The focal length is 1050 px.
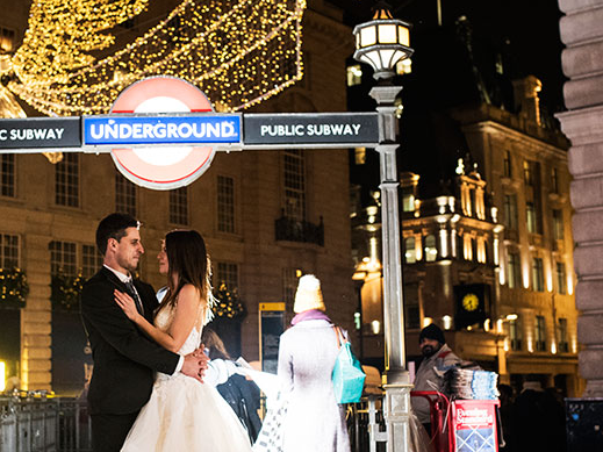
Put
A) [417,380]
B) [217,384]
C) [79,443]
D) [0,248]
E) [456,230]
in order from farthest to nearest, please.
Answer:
[456,230], [0,248], [79,443], [417,380], [217,384]

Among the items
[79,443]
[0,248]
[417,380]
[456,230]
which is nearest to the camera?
[417,380]

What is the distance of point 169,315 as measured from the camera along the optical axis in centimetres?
615

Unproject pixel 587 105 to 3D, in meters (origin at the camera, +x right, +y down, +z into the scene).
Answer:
(3.97, -1.68, 15.28)

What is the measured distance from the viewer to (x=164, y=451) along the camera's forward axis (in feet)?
19.2

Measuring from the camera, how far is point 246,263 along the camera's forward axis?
40.6 metres

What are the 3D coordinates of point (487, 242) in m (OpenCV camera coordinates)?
(11.15, 1.02, 64.86)

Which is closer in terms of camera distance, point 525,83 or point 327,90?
point 327,90

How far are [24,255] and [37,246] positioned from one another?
60 centimetres

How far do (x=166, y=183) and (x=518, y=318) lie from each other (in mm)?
59130

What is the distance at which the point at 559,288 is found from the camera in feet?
233

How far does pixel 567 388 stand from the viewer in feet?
222

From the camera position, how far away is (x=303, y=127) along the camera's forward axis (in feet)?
28.7

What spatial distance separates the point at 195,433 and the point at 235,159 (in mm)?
35333

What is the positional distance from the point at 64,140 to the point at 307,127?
6.56 ft

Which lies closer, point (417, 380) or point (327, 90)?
point (417, 380)

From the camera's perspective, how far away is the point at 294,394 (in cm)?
859

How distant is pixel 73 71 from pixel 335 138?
24874 mm

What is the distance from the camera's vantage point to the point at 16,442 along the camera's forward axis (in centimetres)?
1162

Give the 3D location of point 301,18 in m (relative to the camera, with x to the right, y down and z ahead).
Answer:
(-0.04, -8.18, 42.03)

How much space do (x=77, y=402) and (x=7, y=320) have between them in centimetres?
1596

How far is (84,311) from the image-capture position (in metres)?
6.15

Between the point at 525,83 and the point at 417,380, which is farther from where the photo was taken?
the point at 525,83
